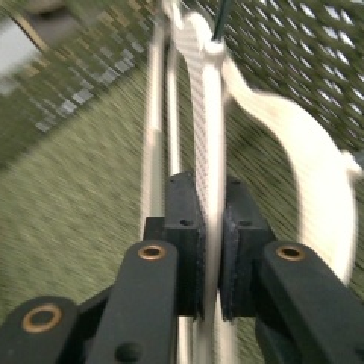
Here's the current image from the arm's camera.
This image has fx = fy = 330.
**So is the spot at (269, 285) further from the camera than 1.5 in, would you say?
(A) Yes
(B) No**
(A)

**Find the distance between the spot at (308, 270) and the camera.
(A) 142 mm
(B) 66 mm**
(B)

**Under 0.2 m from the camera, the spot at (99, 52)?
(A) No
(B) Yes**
(A)

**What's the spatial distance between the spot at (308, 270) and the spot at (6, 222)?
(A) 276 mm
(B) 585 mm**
(A)

